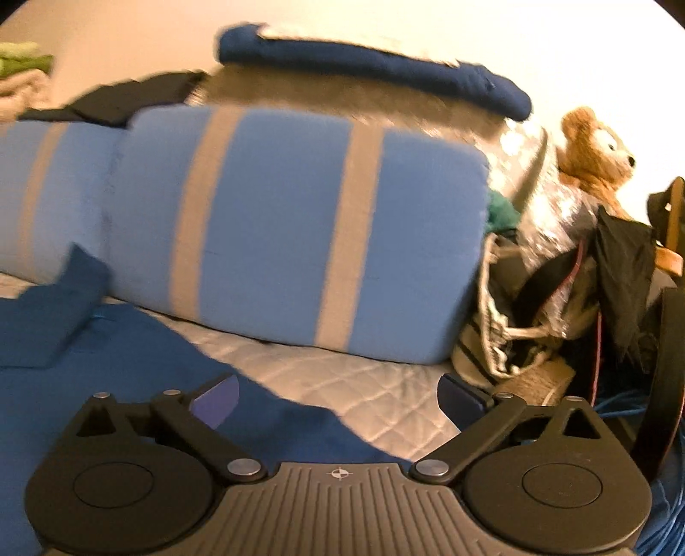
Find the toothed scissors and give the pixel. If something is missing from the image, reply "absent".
absent

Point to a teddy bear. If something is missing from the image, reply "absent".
(595, 150)

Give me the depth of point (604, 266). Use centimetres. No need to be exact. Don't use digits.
thirty-one centimetres

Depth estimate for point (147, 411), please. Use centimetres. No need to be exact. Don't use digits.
eight centimetres

